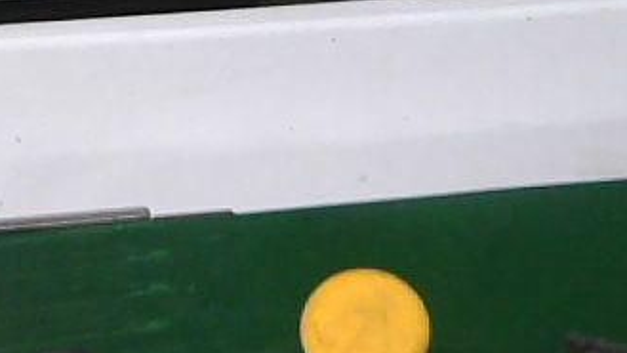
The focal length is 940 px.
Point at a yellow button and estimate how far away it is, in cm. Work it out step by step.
Position in the image: (366, 331)
Endpoints: (300, 331), (429, 331)
Span in the image = 429 - 300 = 129 px
Real span ≈ 4.1 cm
Distance = focal length * real span / span in the image = 940 * 4.1 / 129 = 29.9 cm
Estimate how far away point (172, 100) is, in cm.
49.3
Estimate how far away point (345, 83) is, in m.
0.500
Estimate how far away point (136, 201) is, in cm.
46.2
